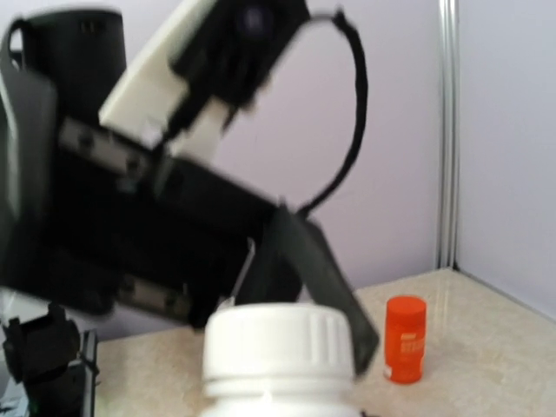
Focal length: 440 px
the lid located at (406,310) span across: 49 millimeters
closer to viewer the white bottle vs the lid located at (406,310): the white bottle
